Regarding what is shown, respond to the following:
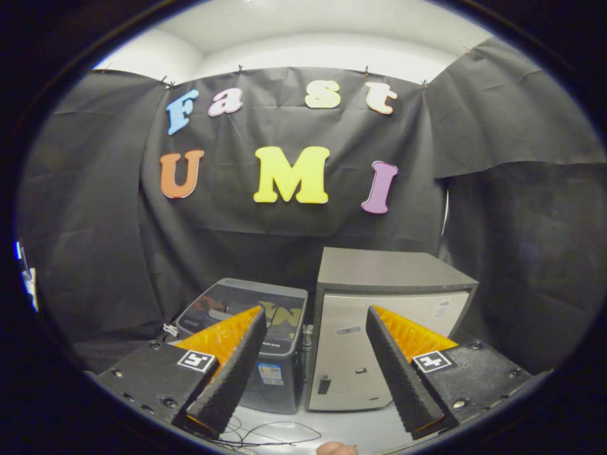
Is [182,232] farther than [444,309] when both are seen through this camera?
Yes

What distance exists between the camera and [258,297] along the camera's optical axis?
27.15 inches

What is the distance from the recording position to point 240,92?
90.0cm

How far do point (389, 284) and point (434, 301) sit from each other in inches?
5.11

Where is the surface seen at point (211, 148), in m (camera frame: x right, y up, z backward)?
(-0.522, 0.503, -0.969)

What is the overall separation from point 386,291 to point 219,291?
1.970 feet

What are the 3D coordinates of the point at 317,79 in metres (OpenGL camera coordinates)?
(0.054, 0.977, -0.855)

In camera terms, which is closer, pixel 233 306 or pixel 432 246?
pixel 233 306

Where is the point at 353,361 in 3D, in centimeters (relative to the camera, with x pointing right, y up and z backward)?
(11.7, -39.3, -39.6)

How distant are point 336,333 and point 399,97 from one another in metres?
1.291

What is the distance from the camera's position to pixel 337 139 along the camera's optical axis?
895 millimetres

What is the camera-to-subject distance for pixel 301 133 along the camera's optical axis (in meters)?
0.909

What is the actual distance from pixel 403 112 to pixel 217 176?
42.77 inches

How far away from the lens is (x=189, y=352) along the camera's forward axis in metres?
0.071

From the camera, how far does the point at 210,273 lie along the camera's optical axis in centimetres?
106.3

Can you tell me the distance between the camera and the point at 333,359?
1.308 ft

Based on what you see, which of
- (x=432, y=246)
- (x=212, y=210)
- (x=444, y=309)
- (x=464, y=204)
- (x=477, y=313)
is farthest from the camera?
(x=212, y=210)

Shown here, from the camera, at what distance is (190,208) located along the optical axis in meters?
1.016

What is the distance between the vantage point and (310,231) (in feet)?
3.217

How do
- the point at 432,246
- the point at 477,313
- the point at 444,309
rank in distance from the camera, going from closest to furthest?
the point at 444,309
the point at 477,313
the point at 432,246

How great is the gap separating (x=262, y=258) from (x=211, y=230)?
0.330 m

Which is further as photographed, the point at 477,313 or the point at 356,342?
the point at 477,313

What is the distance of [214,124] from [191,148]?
20.0 centimetres
